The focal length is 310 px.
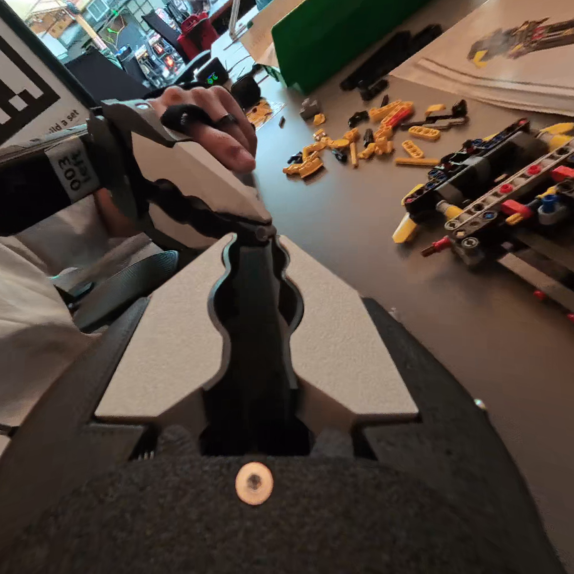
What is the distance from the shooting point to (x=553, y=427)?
0.140 metres

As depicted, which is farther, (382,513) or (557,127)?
(557,127)

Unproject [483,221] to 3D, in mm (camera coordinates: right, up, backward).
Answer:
(103, 36, -174)

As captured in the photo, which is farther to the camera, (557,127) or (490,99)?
(490,99)

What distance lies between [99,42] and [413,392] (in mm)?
6492

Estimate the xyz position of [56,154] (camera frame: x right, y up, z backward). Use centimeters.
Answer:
(-15.1, 8.7, -18.4)

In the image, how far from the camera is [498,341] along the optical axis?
16.5 centimetres

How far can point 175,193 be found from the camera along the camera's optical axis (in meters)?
0.190

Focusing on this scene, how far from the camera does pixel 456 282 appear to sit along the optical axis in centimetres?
19.2

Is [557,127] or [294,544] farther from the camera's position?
[557,127]

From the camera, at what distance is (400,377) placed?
0.075 meters

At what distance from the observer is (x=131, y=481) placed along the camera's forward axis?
0.050 meters

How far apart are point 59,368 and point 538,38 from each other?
1.683 feet

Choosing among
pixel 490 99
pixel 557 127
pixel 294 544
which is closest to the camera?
pixel 294 544

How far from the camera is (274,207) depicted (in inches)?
13.33

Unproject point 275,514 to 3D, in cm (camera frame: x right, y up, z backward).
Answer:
(-0.2, -3.4, -4.8)

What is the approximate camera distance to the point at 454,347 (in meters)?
0.173

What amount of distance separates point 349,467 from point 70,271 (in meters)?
0.489

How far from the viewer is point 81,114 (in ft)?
1.750

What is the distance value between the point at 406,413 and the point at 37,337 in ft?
1.052

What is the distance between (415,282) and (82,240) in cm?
40.7

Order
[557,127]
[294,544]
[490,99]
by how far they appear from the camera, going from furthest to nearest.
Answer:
[490,99]
[557,127]
[294,544]
